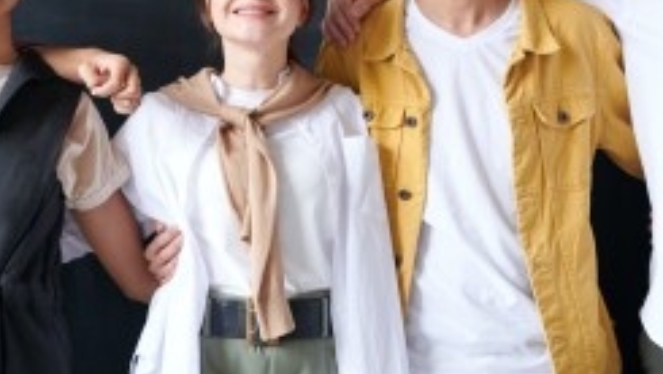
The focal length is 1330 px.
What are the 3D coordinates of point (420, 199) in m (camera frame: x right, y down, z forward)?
(0.16, 0.02, 2.46)

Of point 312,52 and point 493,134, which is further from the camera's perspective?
point 312,52

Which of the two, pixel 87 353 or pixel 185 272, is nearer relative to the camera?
pixel 185 272

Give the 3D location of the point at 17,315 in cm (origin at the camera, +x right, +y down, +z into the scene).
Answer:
(-53, 22, 224)

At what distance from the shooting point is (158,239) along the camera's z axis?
2.39 metres

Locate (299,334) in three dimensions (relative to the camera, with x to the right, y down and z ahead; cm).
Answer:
(-6, 25, 233)

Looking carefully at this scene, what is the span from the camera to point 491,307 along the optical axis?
2.48 meters

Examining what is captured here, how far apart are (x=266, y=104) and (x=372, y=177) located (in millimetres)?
227

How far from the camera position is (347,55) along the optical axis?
8.59 feet

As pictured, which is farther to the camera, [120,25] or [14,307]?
[120,25]

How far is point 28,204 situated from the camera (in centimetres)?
225

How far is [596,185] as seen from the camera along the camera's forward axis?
10.1 ft

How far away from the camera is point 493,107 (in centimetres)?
251

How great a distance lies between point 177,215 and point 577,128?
76 centimetres

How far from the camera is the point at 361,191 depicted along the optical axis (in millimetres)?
2370

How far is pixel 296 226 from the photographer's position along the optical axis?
235 centimetres

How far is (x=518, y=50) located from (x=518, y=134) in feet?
0.51

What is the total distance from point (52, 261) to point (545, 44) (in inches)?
38.5

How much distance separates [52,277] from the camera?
91.3 inches

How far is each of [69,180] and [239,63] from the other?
0.38 metres

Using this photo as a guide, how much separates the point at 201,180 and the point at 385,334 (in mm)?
414
